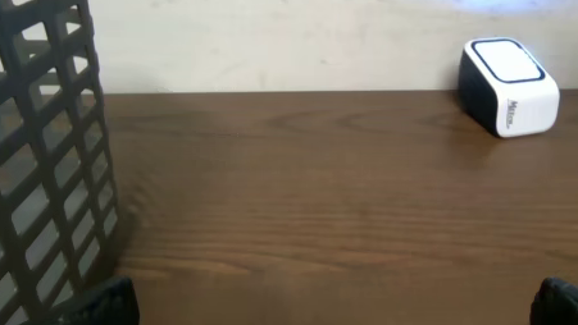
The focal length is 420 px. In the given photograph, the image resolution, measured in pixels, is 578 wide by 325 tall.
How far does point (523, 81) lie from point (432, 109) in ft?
0.413

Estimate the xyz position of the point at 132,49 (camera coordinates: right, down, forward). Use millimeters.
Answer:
(-218, -160, 605)

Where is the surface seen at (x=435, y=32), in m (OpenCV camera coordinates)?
(0.210, -0.186, 0.573)

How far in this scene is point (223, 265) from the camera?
0.340m

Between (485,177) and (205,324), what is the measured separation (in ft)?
1.000

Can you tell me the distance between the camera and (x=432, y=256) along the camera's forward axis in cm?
33.3

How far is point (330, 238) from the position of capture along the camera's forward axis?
0.358m

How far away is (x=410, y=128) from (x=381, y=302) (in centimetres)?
27.4

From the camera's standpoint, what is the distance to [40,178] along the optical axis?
237mm

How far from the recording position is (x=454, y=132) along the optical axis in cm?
49.9

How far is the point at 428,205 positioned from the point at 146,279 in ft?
0.826

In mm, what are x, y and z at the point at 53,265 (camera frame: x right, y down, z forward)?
(-144, 63, 272)

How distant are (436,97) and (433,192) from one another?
236mm

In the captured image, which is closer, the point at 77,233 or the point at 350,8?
the point at 77,233

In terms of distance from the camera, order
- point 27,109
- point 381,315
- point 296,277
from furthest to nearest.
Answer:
point 296,277 > point 381,315 > point 27,109

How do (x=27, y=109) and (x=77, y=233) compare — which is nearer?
(x=27, y=109)

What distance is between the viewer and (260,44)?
1.945ft

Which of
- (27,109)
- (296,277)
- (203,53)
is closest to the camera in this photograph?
(27,109)

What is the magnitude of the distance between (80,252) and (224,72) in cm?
37.9

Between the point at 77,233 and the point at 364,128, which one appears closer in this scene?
the point at 77,233

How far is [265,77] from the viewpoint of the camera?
62.1 cm

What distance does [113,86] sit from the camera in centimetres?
63.8

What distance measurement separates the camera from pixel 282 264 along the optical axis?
0.336 metres
